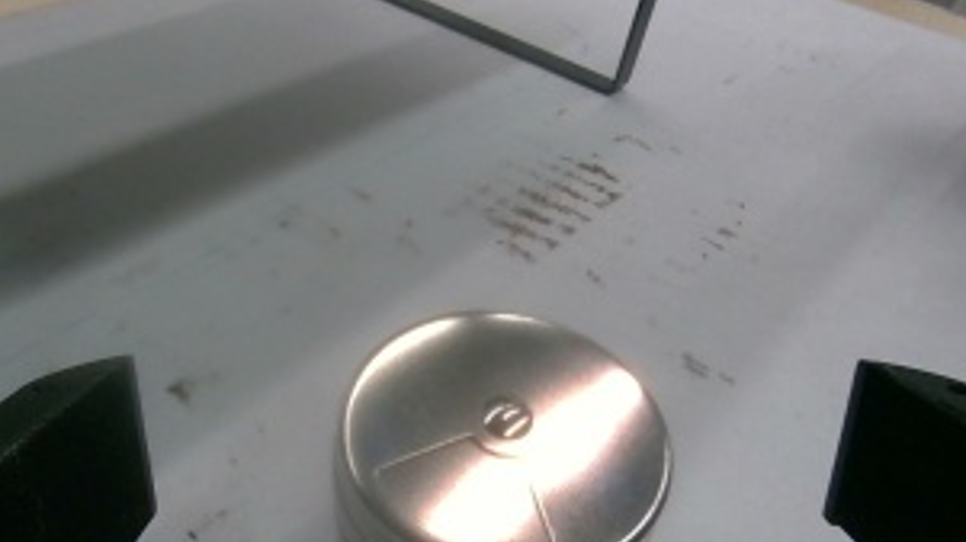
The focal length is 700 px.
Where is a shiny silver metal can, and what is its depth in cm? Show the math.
Pixel: (505, 457)
Opposite edges: (341, 527), (649, 527)
Size in the image = 649 - 341 = 308 px
Physical size ≈ 3.5 cm
Distance = focal length * physical size / size in the image = 700 * 3.5 / 308 = 8.0 cm
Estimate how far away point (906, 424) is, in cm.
8.0
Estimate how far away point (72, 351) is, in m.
0.188
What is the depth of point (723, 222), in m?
0.260
